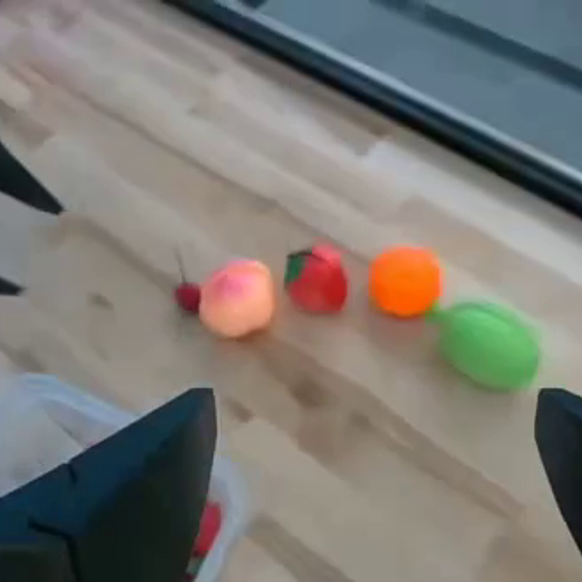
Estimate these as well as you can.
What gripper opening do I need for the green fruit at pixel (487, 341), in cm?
About 7.2cm.
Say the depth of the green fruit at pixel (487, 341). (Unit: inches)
14.6in or so.
